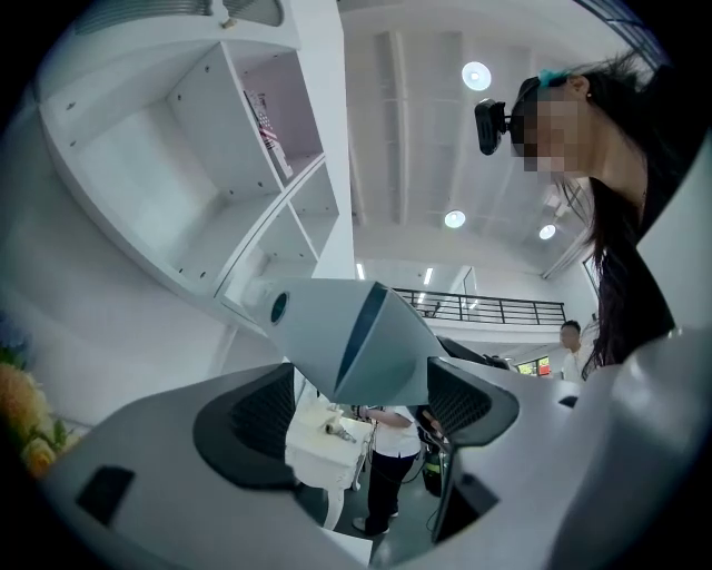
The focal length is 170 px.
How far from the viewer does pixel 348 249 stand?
6.240 ft

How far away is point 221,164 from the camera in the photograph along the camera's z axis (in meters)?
0.340

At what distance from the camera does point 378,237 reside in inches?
248.45

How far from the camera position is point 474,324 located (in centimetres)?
367.4

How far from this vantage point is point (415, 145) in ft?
12.302

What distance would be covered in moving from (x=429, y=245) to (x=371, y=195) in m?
2.768

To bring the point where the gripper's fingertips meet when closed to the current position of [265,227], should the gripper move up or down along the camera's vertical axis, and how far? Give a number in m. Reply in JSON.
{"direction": "up", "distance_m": 0.189}

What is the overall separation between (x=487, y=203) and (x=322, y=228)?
601.4cm

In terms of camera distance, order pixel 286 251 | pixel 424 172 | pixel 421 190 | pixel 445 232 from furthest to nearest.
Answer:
pixel 445 232 → pixel 421 190 → pixel 424 172 → pixel 286 251

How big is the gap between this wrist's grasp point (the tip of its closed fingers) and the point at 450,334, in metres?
4.577

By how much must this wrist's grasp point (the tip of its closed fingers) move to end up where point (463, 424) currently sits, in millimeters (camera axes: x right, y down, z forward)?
(37, 8, -58)

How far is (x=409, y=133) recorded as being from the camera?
350.3 centimetres

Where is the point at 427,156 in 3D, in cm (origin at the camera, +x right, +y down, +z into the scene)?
(194.8, -353.7, 389.9)

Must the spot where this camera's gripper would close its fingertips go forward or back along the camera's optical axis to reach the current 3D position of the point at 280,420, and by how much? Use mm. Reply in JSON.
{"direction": "back", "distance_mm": 48}

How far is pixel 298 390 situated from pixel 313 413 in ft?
0.851

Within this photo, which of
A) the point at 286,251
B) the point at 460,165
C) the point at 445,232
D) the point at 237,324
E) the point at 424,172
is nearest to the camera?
the point at 237,324

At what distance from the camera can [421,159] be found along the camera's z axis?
13.256 feet

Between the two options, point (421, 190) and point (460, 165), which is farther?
point (421, 190)

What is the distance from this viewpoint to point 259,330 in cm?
38.2

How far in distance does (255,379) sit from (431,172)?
18.892 ft

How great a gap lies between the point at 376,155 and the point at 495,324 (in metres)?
5.651

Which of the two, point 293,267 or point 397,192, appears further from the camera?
point 397,192

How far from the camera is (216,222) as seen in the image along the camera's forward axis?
1.335 feet

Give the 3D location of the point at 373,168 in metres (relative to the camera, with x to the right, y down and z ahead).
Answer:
(0.456, -3.495, 4.612)

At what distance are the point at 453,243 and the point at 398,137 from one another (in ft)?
13.059

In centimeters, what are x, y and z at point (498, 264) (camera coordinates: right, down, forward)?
(492.6, -61.8, 489.6)

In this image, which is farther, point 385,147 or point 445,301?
point 445,301
